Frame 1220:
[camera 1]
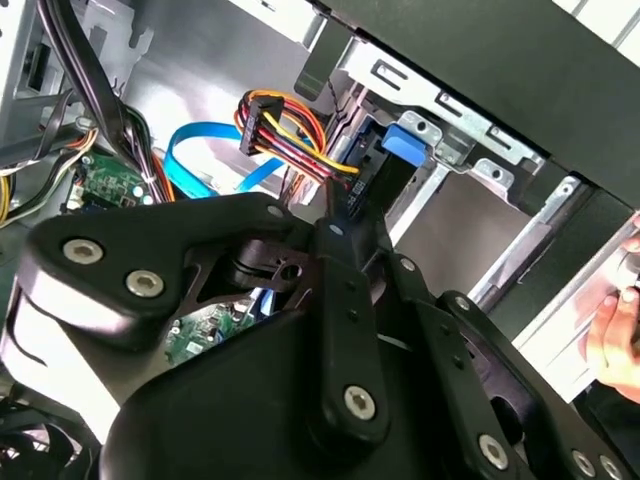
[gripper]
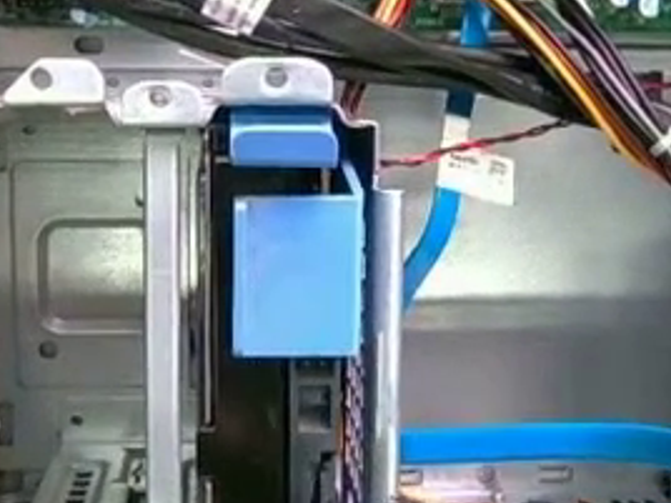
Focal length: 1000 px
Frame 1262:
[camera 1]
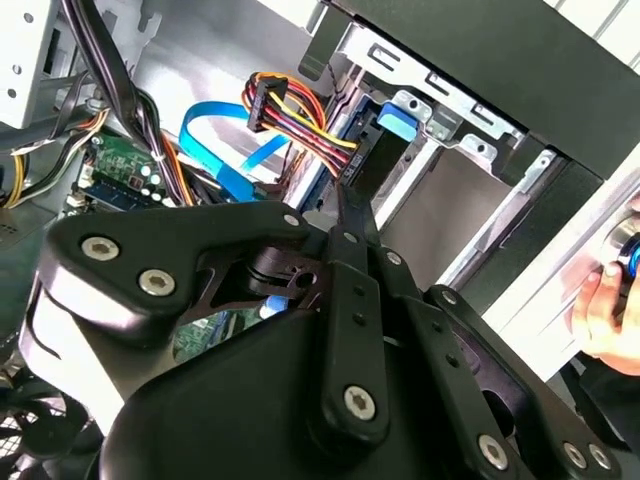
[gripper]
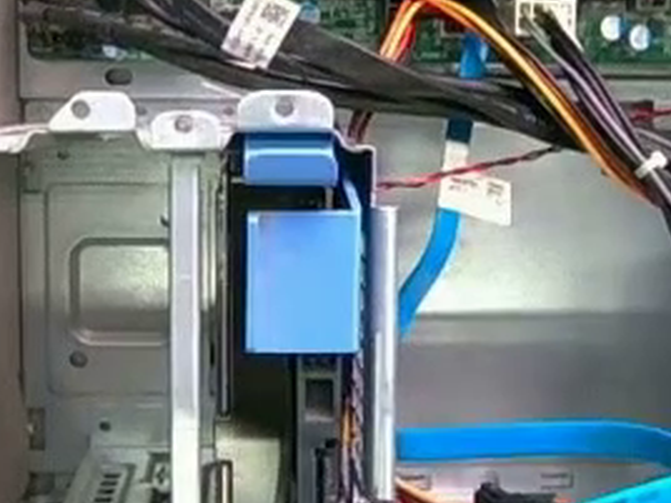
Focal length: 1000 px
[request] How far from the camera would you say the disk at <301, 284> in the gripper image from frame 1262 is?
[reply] about 18.1 cm
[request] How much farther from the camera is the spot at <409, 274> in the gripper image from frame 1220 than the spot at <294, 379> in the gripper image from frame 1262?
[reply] 6.9 cm
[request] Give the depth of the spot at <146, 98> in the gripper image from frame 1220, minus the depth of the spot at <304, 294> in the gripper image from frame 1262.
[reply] -3.1 cm
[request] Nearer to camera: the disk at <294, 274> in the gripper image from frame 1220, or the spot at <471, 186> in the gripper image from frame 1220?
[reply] the disk at <294, 274> in the gripper image from frame 1220
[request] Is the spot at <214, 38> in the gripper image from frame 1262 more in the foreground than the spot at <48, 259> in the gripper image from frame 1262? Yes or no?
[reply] yes
